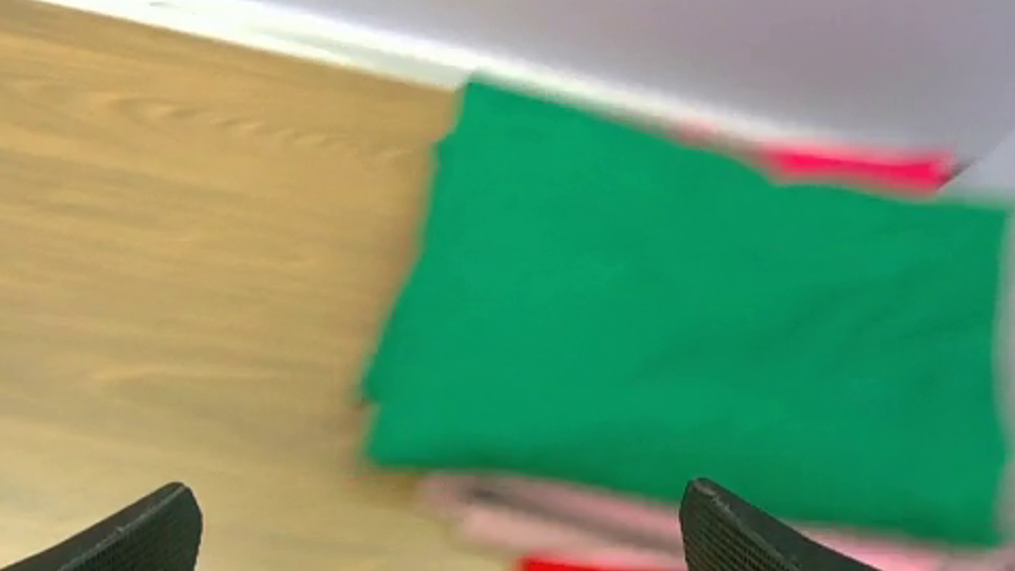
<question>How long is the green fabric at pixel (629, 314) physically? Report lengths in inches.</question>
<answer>Roughly 9.9 inches.</answer>
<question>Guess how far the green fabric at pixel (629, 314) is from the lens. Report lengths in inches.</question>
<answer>Roughly 14.6 inches.</answer>
